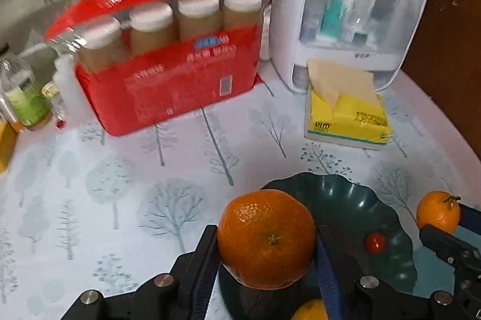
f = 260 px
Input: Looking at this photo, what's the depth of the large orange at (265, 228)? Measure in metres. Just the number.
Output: 0.099
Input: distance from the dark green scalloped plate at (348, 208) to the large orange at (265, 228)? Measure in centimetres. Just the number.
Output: 25.3
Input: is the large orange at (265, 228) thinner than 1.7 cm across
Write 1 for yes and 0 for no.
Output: 0
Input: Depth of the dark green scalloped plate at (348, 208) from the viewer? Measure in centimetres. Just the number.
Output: 32.4
